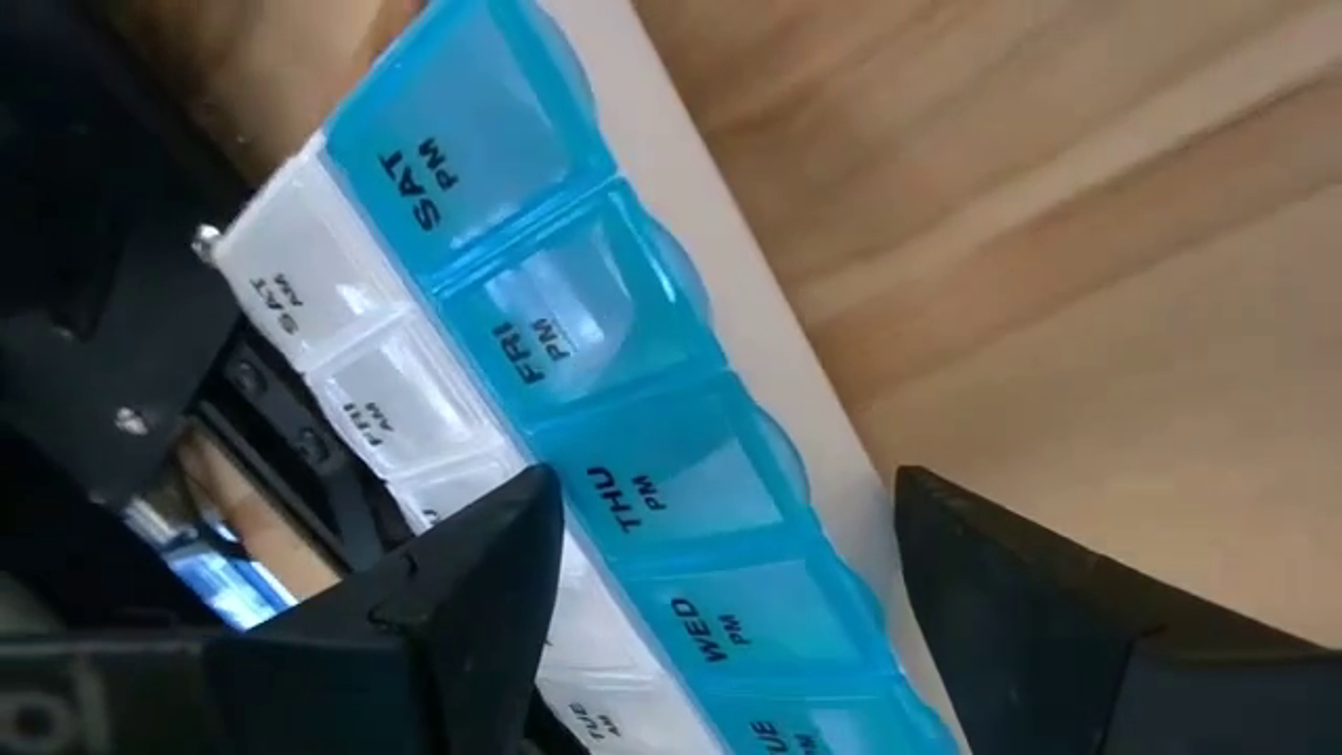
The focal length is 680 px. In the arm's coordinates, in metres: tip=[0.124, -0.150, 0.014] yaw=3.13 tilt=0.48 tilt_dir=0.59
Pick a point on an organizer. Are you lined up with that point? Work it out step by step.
Organizer: at (458, 271)
Where the gripper would land: (738, 501)
Gap right in the image ~ -0.039 m
Gap up in the image ~ 0.037 m
Image right, in the arm's axes = (cos(yaw), sin(yaw)) = (cos(3.13), sin(3.13)) = (-1.000, 0.012)
Image up, in the arm's axes = (-sin(yaw), cos(yaw)) = (-0.012, -1.000)
Move = gap right * image right + gap up * image up = -0.039 * (-1.000, 0.012) + 0.037 * (-0.012, -1.000) = (0.039, -0.037) m
New position = tip + move = (0.124, -0.150) + (0.039, -0.037) = (0.163, -0.187) m
Length of the move = sqrt(0.039**2 + (-0.037)**2) = 0.054 m
Lined up (within 0.02 m)? 0.054 >= 0.02, so no
